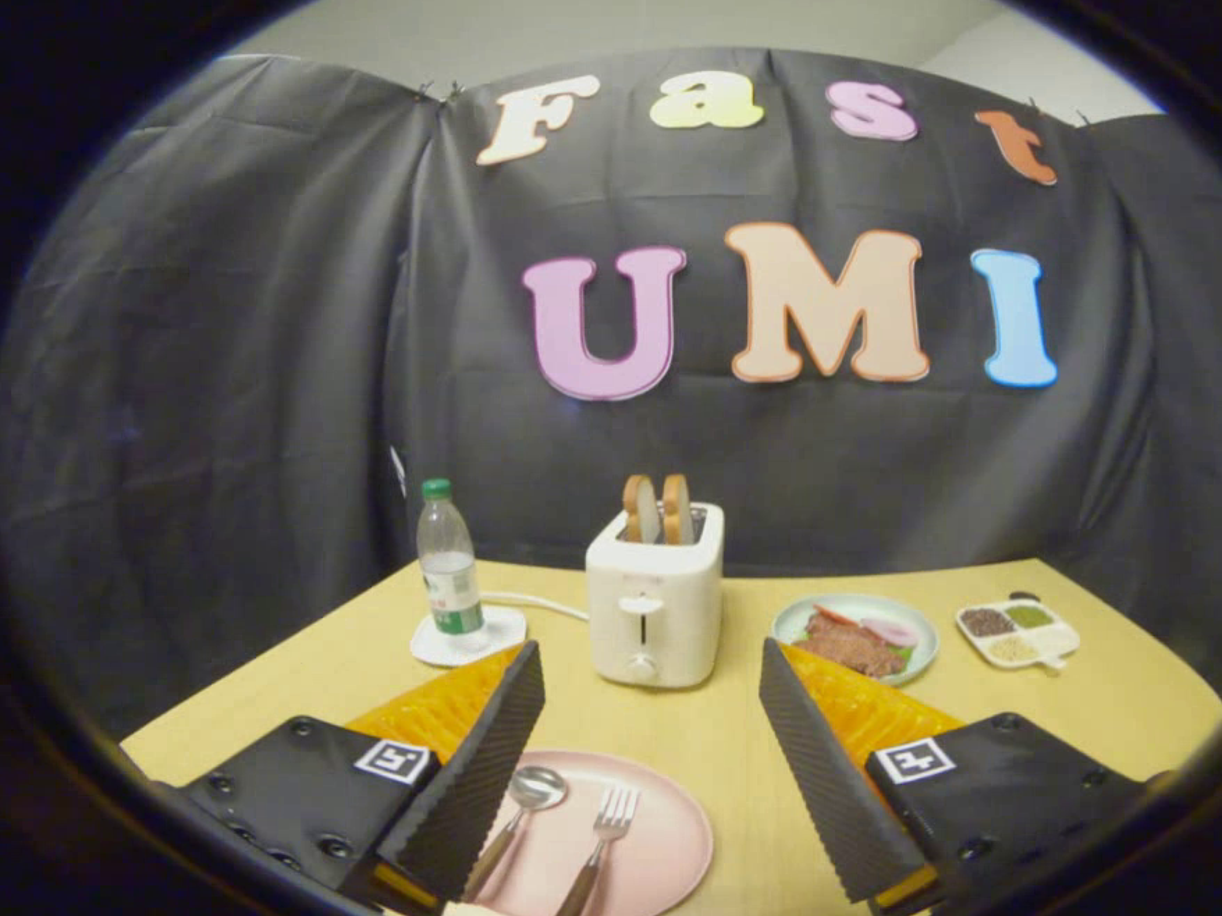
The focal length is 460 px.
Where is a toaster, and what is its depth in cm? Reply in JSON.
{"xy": [653, 581], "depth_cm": 38.8}
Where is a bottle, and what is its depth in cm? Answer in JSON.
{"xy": [443, 539], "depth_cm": 43.6}
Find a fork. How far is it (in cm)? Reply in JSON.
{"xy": [622, 796], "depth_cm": 26.0}
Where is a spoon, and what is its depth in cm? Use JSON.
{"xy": [536, 783], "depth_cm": 26.1}
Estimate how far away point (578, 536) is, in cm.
82.1
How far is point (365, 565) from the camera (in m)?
0.792
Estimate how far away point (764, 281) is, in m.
0.691
